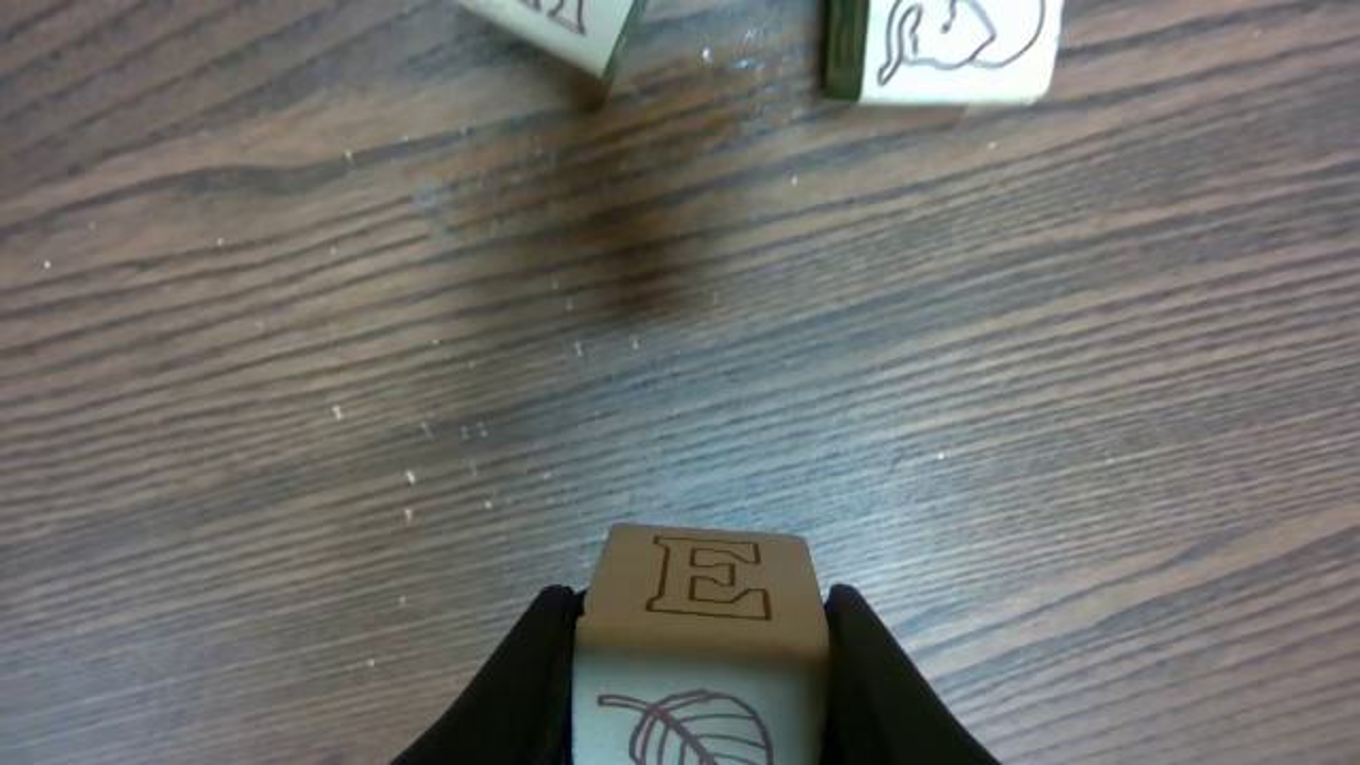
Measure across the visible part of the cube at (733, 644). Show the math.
True span ≈ 2.9 cm
Endpoints: (576, 644), (827, 644)
Span in pixels = 827 - 576 = 251 px
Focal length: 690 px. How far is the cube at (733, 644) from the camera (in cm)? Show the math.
Depth = focal length · true span / span in pixels = 690 · 2.9 / 251 = 8.0 cm
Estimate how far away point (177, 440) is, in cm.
16.2
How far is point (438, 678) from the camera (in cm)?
19.1
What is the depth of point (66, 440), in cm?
16.1
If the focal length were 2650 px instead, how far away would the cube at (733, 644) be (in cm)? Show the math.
Depth = focal length · true span / span in pixels = 2650 · 2.9 / 251 = 30.6 cm
